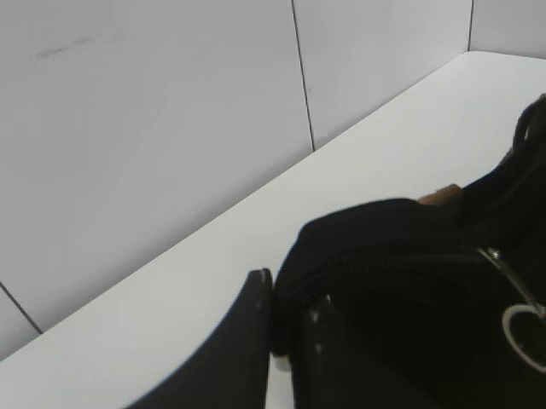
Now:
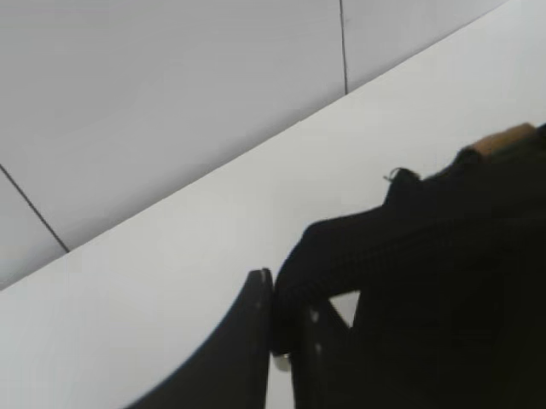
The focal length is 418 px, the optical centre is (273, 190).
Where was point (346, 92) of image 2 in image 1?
[314, 149]
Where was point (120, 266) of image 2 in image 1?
[99, 343]
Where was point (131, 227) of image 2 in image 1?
[109, 301]
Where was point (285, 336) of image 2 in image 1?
on the gripper
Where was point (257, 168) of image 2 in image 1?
[233, 229]
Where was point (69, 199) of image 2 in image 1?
[44, 278]
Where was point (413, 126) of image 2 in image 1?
[379, 178]
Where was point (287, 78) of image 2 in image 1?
[256, 141]
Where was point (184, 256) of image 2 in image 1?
[165, 327]
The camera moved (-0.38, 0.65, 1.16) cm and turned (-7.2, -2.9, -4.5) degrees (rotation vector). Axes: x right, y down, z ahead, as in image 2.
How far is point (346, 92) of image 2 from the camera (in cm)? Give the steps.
In image 1: (314, 149)
Lens distortion: small
With the camera's turn undone = (314, 149) rotated by (7.2, 2.9, 4.5) degrees = (342, 99)
Parallax in y = 99 − 92 = 7 px, too small to triangulate
Depth ≈ 57.9 cm
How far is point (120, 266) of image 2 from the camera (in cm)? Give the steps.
In image 1: (99, 343)
Lens distortion: small
With the camera's turn undone = (99, 343) rotated by (7.2, 2.9, 4.5) degrees = (120, 271)
Parallax in y = 271 − 266 = 5 px, too small to triangulate
Depth ≈ 39.2 cm
